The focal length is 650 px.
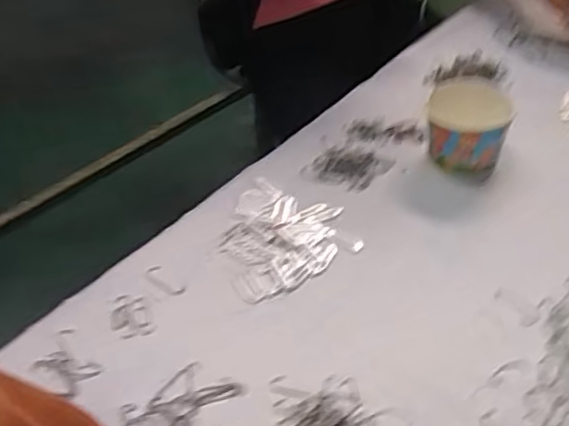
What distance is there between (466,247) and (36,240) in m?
1.407

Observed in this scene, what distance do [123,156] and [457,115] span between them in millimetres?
1020

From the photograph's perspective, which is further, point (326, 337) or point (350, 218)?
point (350, 218)

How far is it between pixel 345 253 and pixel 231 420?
205 mm

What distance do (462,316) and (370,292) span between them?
0.086 m

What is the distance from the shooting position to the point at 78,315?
0.608m

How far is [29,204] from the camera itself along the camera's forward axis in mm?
1408

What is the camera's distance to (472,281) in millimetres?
608

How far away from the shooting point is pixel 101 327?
0.597 m

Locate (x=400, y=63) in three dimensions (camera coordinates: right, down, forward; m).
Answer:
(0.160, -0.208, 0.891)

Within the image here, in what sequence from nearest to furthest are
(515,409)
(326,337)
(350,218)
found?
(515,409)
(326,337)
(350,218)

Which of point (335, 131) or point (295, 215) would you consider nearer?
point (295, 215)

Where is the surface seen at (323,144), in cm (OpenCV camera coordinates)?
(4.7, -8.1, 76.6)

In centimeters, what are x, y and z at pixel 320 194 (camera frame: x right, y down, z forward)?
(4.0, -2.1, 70.9)

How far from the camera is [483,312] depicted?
58.5 centimetres

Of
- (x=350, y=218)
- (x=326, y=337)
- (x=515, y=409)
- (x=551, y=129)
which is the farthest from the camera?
(x=551, y=129)

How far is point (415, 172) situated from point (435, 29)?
305 millimetres

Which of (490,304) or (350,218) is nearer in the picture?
(490,304)

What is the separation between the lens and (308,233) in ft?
2.178

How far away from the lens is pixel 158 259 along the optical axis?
0.656 m

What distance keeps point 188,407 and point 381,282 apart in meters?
0.211

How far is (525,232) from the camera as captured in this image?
0.657m

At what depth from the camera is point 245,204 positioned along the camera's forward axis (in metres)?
0.699
